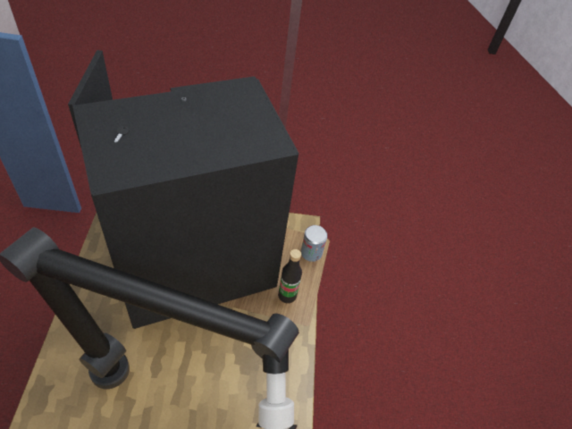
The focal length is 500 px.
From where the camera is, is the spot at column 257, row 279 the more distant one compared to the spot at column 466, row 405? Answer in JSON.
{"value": false}
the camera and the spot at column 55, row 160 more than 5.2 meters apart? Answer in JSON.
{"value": false}
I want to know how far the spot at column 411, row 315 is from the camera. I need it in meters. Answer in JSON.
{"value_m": 2.44}
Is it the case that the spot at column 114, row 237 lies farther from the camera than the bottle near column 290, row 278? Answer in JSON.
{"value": false}
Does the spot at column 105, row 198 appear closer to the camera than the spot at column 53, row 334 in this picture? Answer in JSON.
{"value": true}
